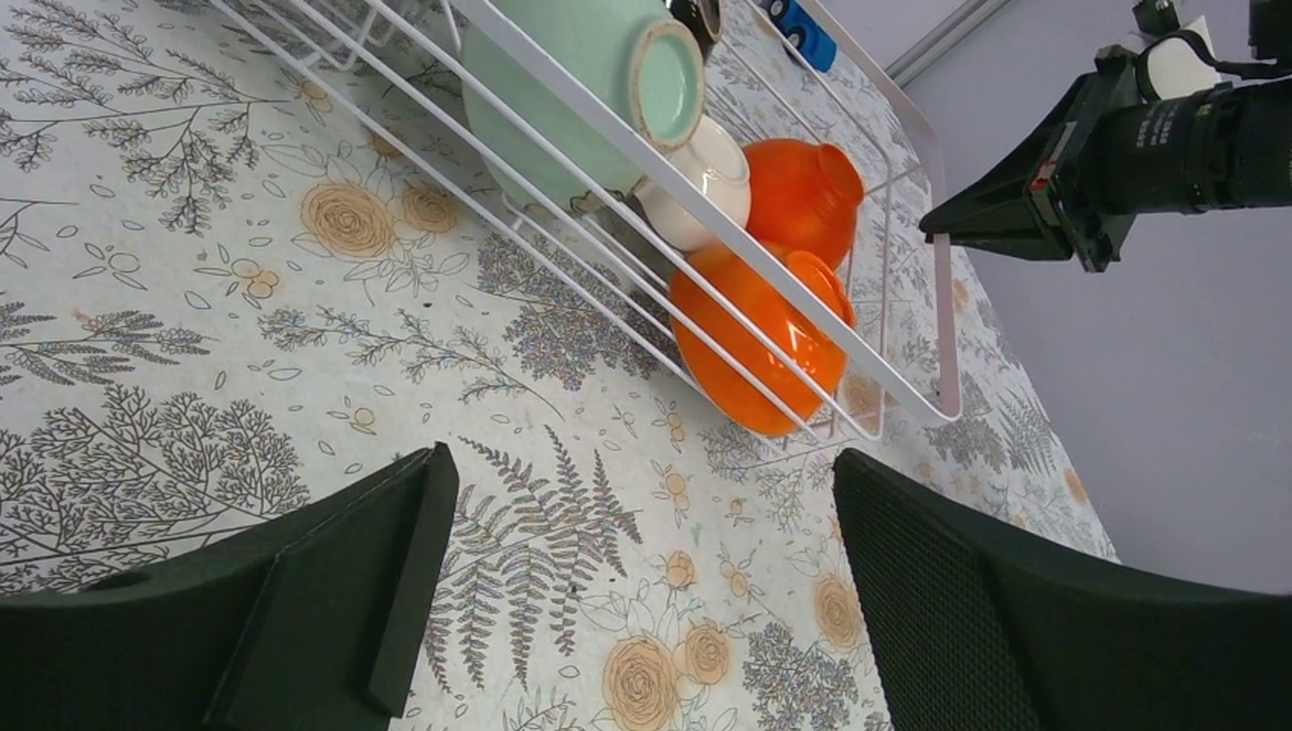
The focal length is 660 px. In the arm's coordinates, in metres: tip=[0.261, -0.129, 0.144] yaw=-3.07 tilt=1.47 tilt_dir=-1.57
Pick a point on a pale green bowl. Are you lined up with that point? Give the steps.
Pale green bowl: at (625, 49)
Where the gripper would land if lowered straight down: (422, 584)
Gap right in the picture ≈ 0.000 m
Gap up in the picture ≈ 0.181 m
Picture right, in the arm's axes = (cos(yaw), sin(yaw)) = (cos(-3.07), sin(-3.07)) = (-0.997, -0.072)
Picture up, in the arm's axes = (-sin(yaw), cos(yaw)) = (0.072, -0.997)
Move = gap right * picture right + gap up * picture up = 0.000 * (-0.997, -0.072) + 0.181 * (0.072, -0.997) = (0.013, -0.180) m
Target = tip + move = (0.261, -0.129) + (0.013, -0.180) = (0.274, -0.309) m
Length of the move = sqrt(0.013^2 + (-0.180)^2) = 0.180 m
Lined up (within 0.02 m)? 0.180 >= 0.02, so no
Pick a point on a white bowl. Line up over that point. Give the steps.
White bowl: at (710, 163)
Where the gripper would land if lowered straight down: (422, 584)
Gap right in the picture ≈ 0.081 m
Gap up in the picture ≈ 0.212 m
Picture right, in the arm's axes = (cos(yaw), sin(yaw)) = (cos(-3.07), sin(-3.07)) = (-0.997, -0.072)
Picture up, in the arm's axes = (-sin(yaw), cos(yaw)) = (0.072, -0.997)
Move = gap right * picture right + gap up * picture up = 0.081 * (-0.997, -0.072) + 0.212 * (0.072, -0.997) = (-0.065, -0.217) m
Target = tip + move = (0.261, -0.129) + (-0.065, -0.217) = (0.196, -0.346) m
Length of the move = sqrt((-0.065)^2 + (-0.217)^2) = 0.227 m
Lined up before moving (within 0.02 m)? 0.227 >= 0.02, so no
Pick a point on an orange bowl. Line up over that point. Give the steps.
Orange bowl: at (786, 326)
Where the gripper would land if lowered straight down: (422, 584)
Gap right in the picture ≈ 0.122 m
Gap up in the picture ≈ 0.124 m
Picture right, in the arm's axes = (cos(yaw), sin(yaw)) = (cos(-3.07), sin(-3.07)) = (-0.997, -0.072)
Picture up, in the arm's axes = (-sin(yaw), cos(yaw)) = (0.072, -0.997)
Move = gap right * picture right + gap up * picture up = 0.122 * (-0.997, -0.072) + 0.124 * (0.072, -0.997) = (-0.113, -0.132) m
Target = tip + move = (0.261, -0.129) + (-0.113, -0.132) = (0.148, -0.261) m
Length of the move = sqrt((-0.113)^2 + (-0.132)^2) = 0.174 m
Lined up before moving (within 0.02 m)? 0.174 >= 0.02, so no
